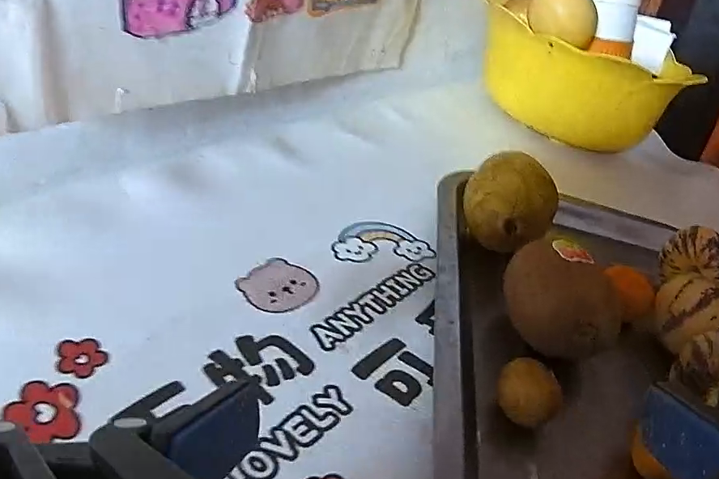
1. Ranking the objects by how close they appear to the image's bottom edge, closest first, does the yellow fruit @ (x=563, y=10) rank above the brown kiwi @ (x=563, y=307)?
No
2. Reading the photo row by row from the bottom, which of the brown kiwi or the yellow fruit @ (x=563, y=10) would you reach first?
The brown kiwi
3. With fake shallow focus locked on the nearest part of the scene, which of the yellow fruit @ (x=563, y=10) or the brown kiwi would look crisper?
The brown kiwi
4. To make the yellow fruit @ (x=563, y=10) as far from the camera as the brown kiwi, which way would the yellow fruit @ (x=563, y=10) need to move, toward the camera or away from the camera?
Toward the camera
